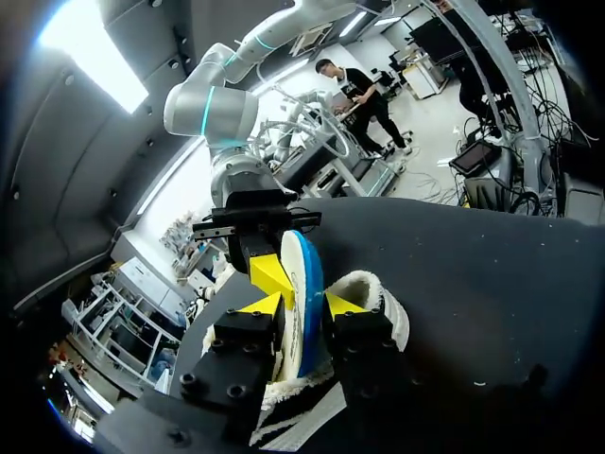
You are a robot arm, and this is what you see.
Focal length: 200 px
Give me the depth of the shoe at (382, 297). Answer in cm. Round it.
13 centimetres

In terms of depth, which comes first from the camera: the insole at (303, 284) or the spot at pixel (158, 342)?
the insole at (303, 284)

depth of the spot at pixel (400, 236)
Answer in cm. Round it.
20 centimetres

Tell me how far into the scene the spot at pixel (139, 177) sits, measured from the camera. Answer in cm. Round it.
335 centimetres

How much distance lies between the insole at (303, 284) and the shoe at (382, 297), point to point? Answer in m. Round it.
0.07 metres

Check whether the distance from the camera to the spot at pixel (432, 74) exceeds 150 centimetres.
yes

